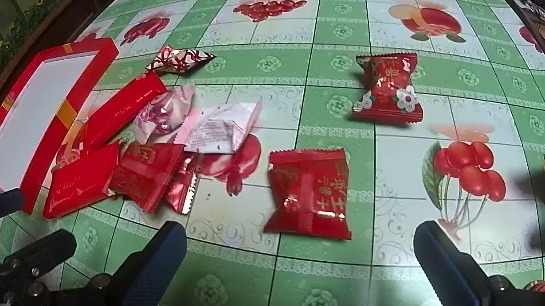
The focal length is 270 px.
**Question:** Reading across the image the way English is read, which one comes later, the red snack packet at (309, 180) or the crinkled red-and-silver packet at (171, 60)?
**Answer:** the red snack packet

**Question:** Working rightmost-first in the camera view, which should be grasped before the other, the red snack packet at (309, 180) or the crinkled red-and-silver packet at (171, 60)?
**Answer:** the red snack packet

**Question:** Suppose a person claims the crinkled red-and-silver packet at (171, 60) is farther from the lens than the red snack packet at (309, 180). Is that person right or wrong?
**Answer:** right

**Question:** Is it correct to say that the red snack packet at (309, 180) sits farther from the camera than the crinkled red-and-silver packet at (171, 60)?
**Answer:** no

